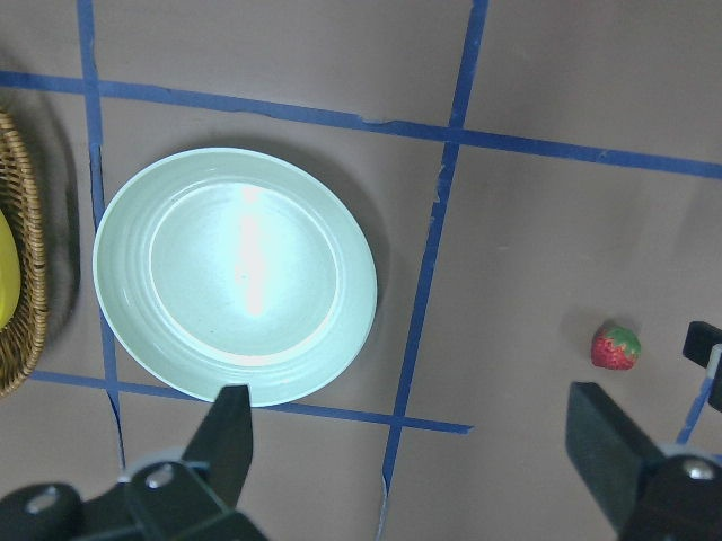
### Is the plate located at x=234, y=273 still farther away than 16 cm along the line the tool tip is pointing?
yes

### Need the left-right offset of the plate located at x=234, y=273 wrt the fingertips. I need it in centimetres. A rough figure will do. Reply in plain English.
I'd say 11 cm to the left.

